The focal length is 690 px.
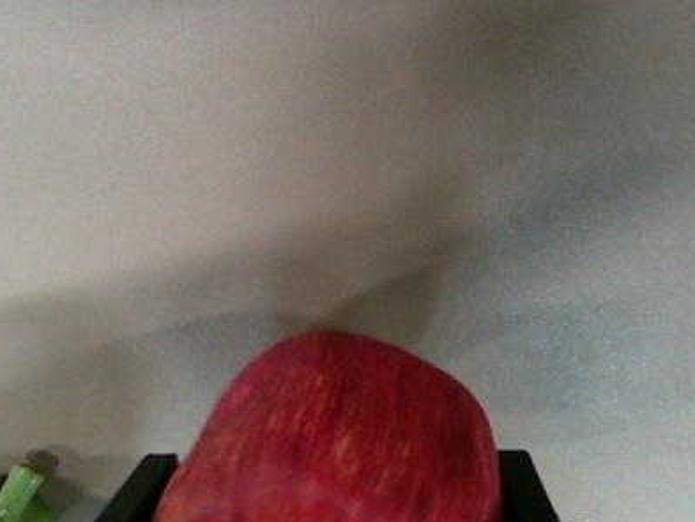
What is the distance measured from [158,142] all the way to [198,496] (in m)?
0.068

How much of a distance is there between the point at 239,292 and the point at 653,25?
105 millimetres

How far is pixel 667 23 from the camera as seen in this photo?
12.0cm

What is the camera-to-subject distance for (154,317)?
17.0 cm

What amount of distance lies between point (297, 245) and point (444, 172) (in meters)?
0.037

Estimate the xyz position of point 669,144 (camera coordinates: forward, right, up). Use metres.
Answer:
(0.135, 0.065, 0.024)

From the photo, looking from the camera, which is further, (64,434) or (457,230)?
(64,434)

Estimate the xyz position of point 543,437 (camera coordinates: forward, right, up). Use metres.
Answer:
(0.194, 0.056, -0.050)

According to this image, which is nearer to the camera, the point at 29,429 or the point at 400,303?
the point at 400,303

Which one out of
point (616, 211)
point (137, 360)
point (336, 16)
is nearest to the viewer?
point (336, 16)

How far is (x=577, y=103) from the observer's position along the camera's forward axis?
13.0cm

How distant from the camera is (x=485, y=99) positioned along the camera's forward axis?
13.1cm

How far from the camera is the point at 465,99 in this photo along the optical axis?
131 millimetres

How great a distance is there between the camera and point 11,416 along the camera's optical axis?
0.641 feet

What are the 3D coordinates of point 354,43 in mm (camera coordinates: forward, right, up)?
(125, 1, 40)

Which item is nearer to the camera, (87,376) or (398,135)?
(398,135)

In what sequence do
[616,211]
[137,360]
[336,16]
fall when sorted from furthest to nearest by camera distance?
[137,360]
[616,211]
[336,16]

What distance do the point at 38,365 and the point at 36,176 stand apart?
0.060 metres

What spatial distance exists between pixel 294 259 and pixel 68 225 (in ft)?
0.164

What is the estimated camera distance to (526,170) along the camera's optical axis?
0.140 m

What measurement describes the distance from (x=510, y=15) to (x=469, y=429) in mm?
80

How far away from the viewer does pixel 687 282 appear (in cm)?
15.7

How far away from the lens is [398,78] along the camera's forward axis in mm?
129
